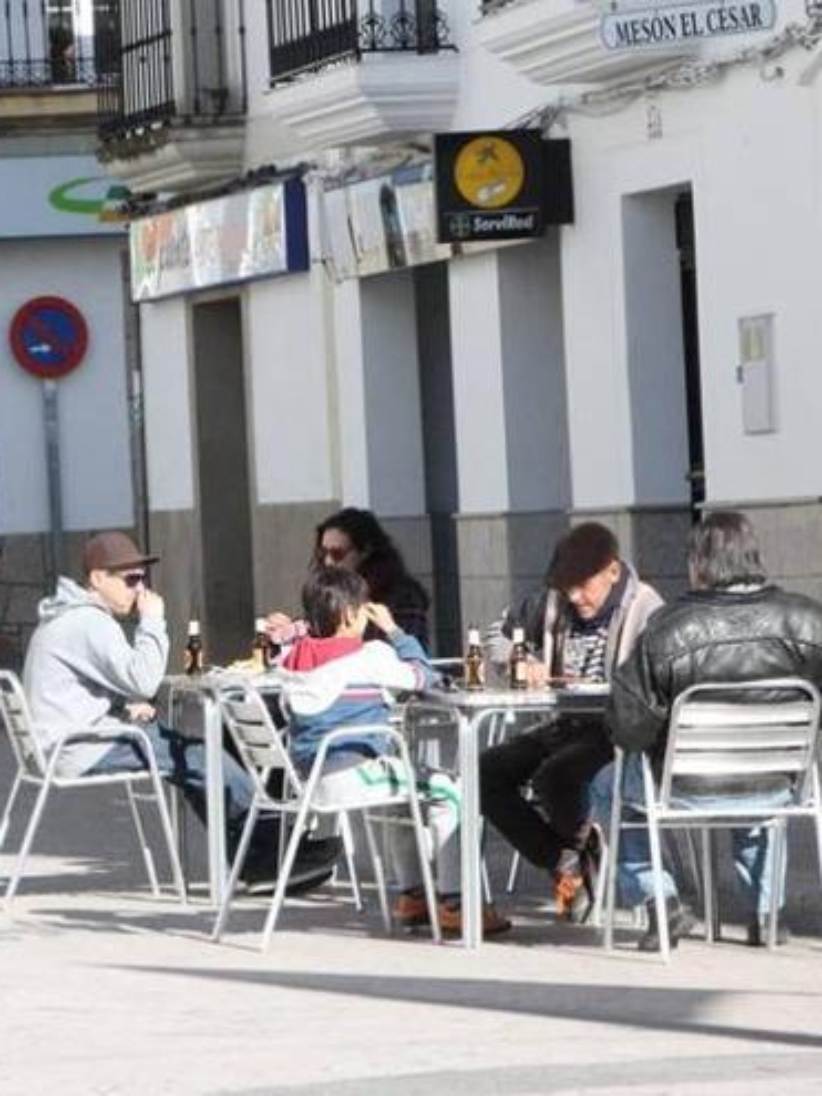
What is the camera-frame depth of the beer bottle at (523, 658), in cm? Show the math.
Edge pixels: (522, 629), (523, 687)
Real size across the line of sight ≈ 19.2 cm
Apparent size = √((523 − 522)² + (687 − 629)²) = 58 px
Focal length ≈ 4220 px
Depth = focal length × real size ÷ apparent size = 4220 × 19.2 ÷ 58 = 1397.0 cm
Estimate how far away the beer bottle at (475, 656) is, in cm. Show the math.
Edge pixels: (472, 627), (475, 686)
Real size across the line of sight ≈ 19.9 cm
Apparent size = √((475 − 472)² + (686 − 627)²) = 59 px
Depth = focal length × real size ÷ apparent size = 4220 × 19.9 ÷ 59 = 1423.4 cm
